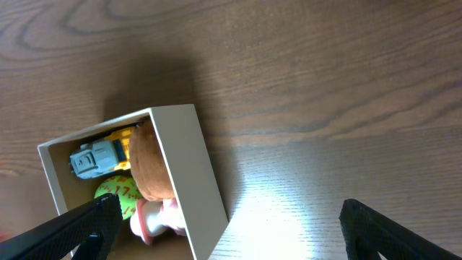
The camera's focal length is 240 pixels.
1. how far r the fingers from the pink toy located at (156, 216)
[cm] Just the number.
27.0
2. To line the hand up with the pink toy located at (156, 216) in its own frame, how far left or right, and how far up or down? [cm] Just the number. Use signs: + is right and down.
-10.3, 17.7
